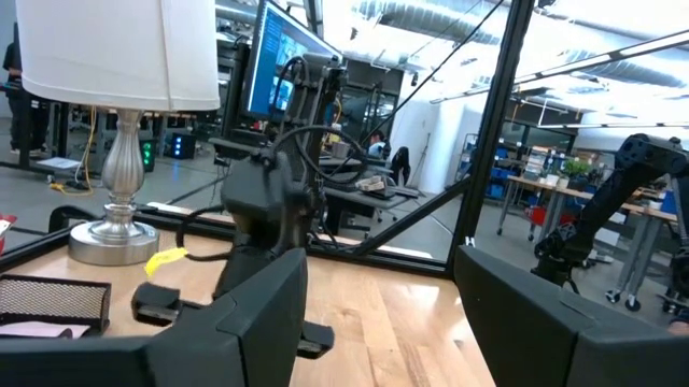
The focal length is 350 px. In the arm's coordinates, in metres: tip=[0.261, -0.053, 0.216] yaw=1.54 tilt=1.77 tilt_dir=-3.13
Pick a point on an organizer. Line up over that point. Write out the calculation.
Organizer: at (46, 300)
Going straight down, the gripper lands: below the image
Error right in the image ≈ -0.297 m
Error up in the image ≈ 0.240 m
Image right, in the arm's axes = (cos(yaw), sin(yaw)) = (cos(1.54), sin(1.54)) = (0.031, 1.000)
Image up, in the arm's axes = (-sin(yaw), cos(yaw)) = (-1.000, 0.031)
Move = error right · image right + error up · image up = -0.297 · (0.031, 1.000) + 0.240 · (-1.000, 0.031) = (-0.249, -0.290) m
Goal = tip + move = (0.261, -0.053) + (-0.249, -0.290) = (0.012, -0.343) m
Length of the move = √((-0.249)² + (-0.290)²) = 0.382 m
Lined up before the move (within 0.02 m)? 0.382 ≥ 0.02, so no
